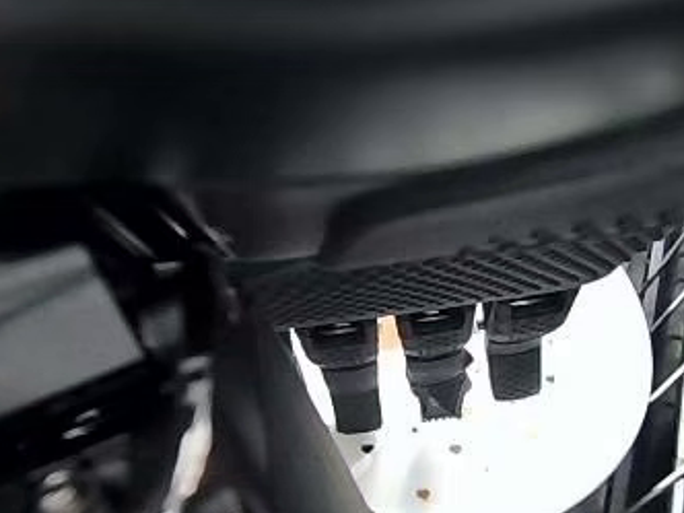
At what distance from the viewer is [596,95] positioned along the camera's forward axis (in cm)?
5.6

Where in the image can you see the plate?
(540, 433)

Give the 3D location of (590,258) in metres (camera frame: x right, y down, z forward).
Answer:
(0.032, 0.000, 0.079)

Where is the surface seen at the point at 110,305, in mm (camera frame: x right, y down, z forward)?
(-19, 4, 53)

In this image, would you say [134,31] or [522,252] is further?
[522,252]

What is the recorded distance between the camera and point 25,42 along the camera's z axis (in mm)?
49

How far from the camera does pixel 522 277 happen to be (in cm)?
8.7

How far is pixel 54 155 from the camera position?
5.3cm

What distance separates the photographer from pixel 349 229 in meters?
0.064

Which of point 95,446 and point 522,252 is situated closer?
point 95,446

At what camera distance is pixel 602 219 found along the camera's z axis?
0.214 ft

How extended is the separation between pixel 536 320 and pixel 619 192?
0.256 ft

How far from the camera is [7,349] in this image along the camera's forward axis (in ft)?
0.173

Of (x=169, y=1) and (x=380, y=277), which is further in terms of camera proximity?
(x=380, y=277)

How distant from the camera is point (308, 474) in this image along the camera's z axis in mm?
67
